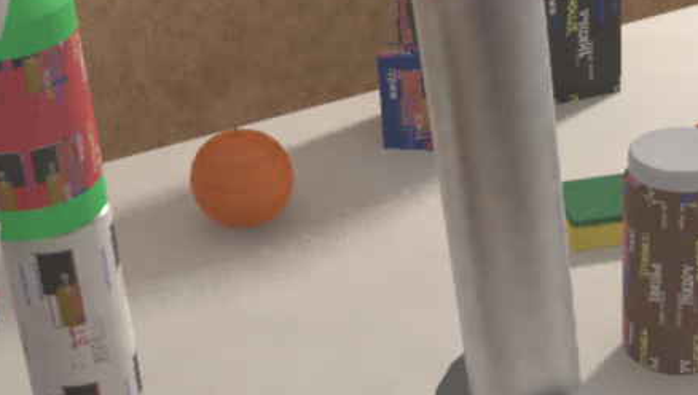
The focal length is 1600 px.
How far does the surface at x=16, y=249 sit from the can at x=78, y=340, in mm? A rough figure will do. 53
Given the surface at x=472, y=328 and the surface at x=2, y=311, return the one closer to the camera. surface at x=472, y=328
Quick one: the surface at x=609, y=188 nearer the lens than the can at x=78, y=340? no
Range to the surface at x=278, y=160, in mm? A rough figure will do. 1248
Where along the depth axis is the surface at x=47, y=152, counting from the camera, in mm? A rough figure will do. 705
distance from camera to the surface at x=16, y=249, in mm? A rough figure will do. 739
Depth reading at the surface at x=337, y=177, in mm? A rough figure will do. 1343
